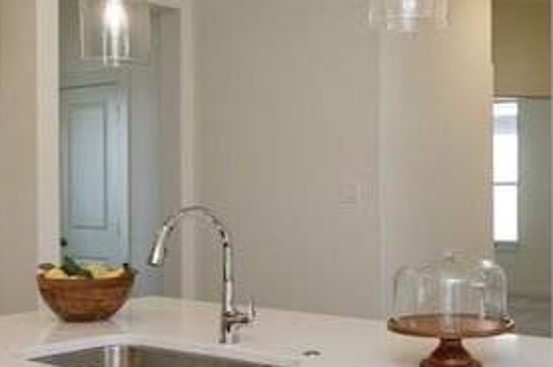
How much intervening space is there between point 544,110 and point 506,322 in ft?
23.4

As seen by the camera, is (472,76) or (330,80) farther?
(472,76)

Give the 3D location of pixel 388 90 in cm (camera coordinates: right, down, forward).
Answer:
(57, -47, 453)

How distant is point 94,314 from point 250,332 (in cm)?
49

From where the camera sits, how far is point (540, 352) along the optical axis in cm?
210

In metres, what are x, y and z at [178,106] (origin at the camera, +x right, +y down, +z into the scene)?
(-0.55, -0.44, 5.32)

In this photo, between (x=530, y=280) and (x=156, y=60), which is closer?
(x=156, y=60)

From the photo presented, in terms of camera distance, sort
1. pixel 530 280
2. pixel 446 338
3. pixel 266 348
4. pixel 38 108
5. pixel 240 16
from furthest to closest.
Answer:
pixel 530 280
pixel 240 16
pixel 38 108
pixel 266 348
pixel 446 338

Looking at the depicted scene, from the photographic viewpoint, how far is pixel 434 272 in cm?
191

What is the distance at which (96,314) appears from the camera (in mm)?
2700

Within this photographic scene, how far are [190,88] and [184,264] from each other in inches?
39.9

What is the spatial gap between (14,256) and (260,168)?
52.8 inches

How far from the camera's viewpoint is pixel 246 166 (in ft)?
16.6

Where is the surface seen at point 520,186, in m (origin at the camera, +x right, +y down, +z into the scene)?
(2.41, 0.03, 8.72)

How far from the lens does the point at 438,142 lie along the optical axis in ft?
16.7

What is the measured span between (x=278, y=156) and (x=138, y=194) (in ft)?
4.71

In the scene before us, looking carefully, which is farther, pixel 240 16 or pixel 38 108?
pixel 240 16

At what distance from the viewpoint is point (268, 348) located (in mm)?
2269

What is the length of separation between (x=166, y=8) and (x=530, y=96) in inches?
144

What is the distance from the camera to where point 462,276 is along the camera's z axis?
189 centimetres

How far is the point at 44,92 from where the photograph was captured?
430 centimetres

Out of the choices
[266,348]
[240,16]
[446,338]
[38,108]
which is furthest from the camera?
[240,16]

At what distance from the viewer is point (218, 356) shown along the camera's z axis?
2.30 metres
